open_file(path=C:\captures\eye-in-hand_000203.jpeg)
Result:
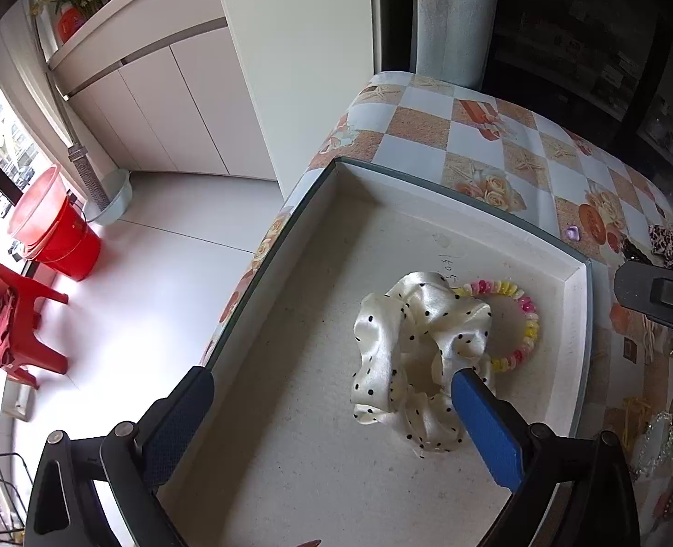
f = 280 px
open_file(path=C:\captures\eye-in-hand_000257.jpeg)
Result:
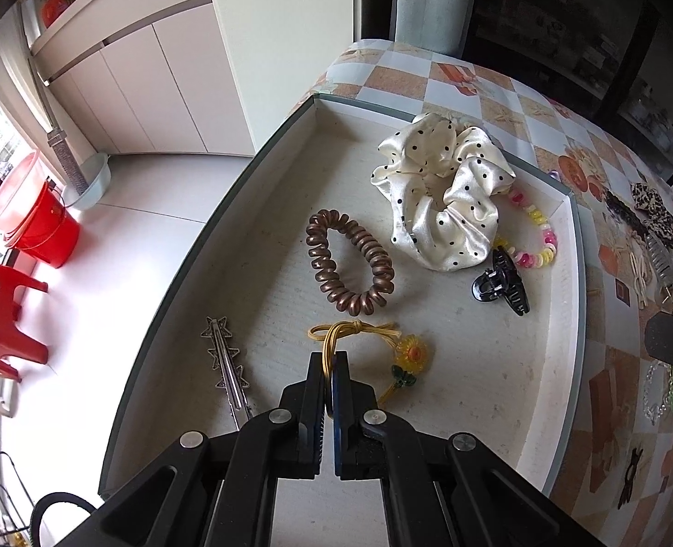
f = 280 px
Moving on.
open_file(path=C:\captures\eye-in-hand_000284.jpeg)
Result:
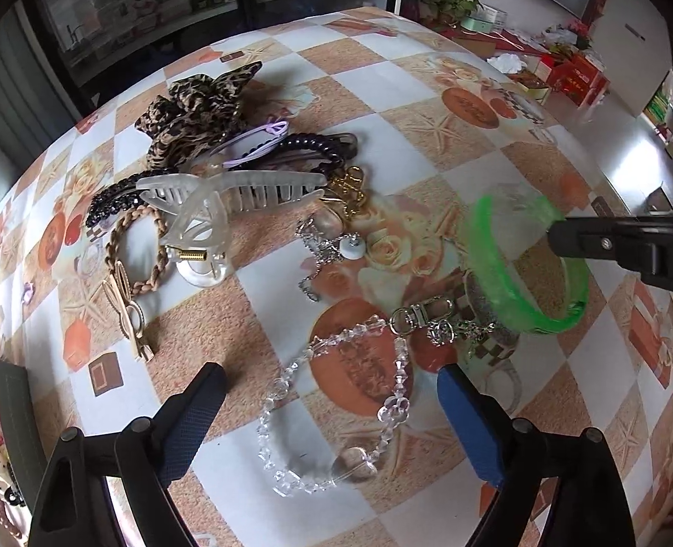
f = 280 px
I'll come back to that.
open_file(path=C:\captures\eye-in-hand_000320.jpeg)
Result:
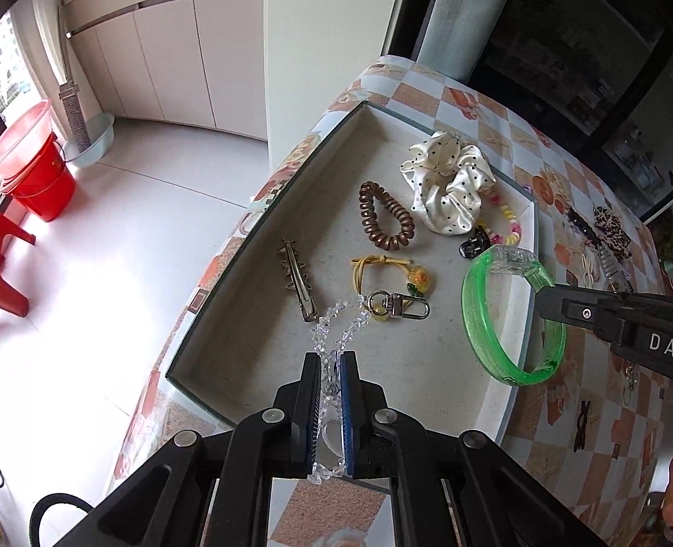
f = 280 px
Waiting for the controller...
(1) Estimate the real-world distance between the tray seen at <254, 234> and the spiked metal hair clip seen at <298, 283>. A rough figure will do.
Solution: 44 millimetres
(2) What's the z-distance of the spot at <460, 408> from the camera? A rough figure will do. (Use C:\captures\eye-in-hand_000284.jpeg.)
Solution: 84 millimetres
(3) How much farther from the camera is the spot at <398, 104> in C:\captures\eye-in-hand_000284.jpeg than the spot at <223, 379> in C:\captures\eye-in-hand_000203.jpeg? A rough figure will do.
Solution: 35 millimetres
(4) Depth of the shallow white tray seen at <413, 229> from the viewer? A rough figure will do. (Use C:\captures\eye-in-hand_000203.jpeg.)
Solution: 202 millimetres
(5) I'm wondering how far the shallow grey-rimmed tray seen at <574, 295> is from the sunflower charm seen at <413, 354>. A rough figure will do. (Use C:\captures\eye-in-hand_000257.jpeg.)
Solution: 112 millimetres
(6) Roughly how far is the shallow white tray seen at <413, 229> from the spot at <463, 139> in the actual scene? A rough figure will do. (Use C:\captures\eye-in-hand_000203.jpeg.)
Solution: 150 millimetres
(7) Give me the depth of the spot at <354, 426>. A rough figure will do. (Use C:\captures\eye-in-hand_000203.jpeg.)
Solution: 144 millimetres
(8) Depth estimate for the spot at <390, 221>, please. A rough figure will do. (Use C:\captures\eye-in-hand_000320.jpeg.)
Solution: 230 millimetres
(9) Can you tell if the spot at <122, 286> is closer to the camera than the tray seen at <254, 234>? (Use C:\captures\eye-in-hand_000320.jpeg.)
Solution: Nope
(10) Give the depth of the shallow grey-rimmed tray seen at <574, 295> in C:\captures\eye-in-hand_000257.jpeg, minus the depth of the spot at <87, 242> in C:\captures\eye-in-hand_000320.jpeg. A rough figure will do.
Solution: -639 millimetres
